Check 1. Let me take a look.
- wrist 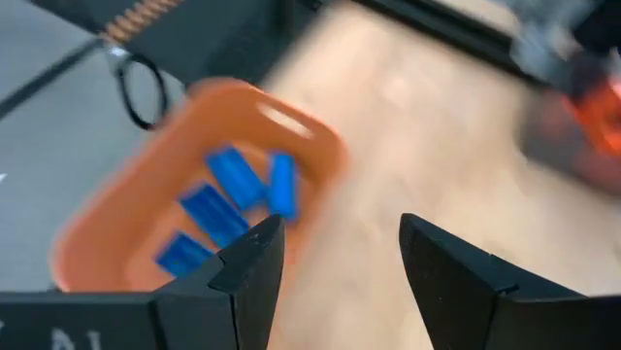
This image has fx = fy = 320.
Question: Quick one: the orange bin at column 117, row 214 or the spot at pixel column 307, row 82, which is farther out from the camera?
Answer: The spot at pixel column 307, row 82

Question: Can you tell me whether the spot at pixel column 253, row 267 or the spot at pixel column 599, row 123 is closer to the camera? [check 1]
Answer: The spot at pixel column 253, row 267

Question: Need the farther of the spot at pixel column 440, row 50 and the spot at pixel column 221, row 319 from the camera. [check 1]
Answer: The spot at pixel column 440, row 50

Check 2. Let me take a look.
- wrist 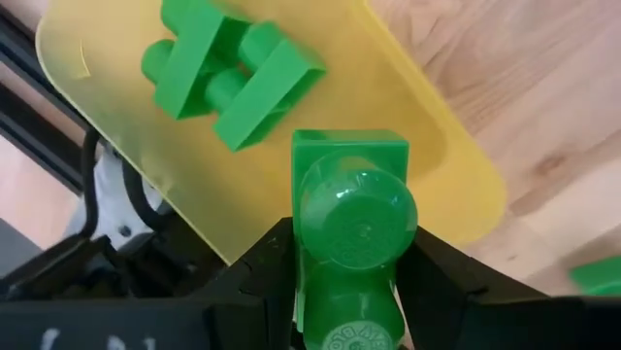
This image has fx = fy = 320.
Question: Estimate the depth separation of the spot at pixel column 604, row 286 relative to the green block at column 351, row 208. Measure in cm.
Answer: 11.1 cm

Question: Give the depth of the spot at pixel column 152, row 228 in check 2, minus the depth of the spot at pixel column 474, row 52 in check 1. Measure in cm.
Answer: -29.2 cm

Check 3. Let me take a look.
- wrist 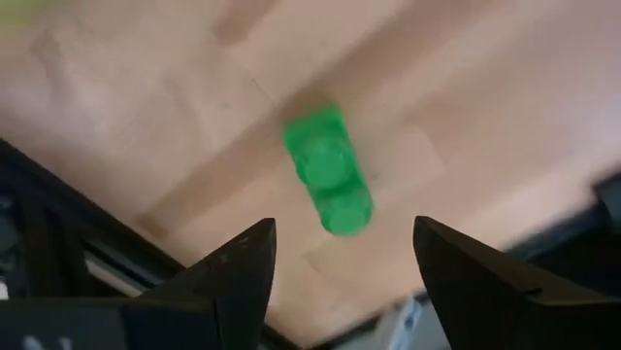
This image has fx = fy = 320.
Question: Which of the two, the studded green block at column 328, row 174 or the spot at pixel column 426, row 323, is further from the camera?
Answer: The spot at pixel column 426, row 323

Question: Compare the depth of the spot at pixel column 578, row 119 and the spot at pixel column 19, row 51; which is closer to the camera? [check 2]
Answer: The spot at pixel column 578, row 119

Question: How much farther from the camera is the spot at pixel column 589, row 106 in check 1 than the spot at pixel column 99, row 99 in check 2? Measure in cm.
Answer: 24.1 cm

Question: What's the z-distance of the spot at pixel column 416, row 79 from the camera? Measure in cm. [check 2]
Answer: 17.5 cm

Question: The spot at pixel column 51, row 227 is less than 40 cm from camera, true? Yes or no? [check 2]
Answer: Yes

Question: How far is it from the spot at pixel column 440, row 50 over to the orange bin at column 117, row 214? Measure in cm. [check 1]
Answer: 45.7 cm

